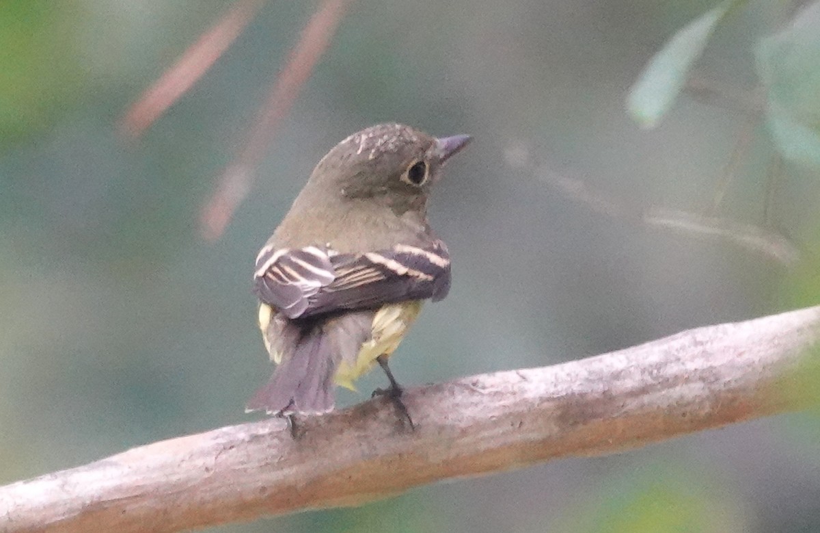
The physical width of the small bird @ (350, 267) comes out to 44 millimetres.
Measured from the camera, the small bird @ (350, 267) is 363 millimetres away.
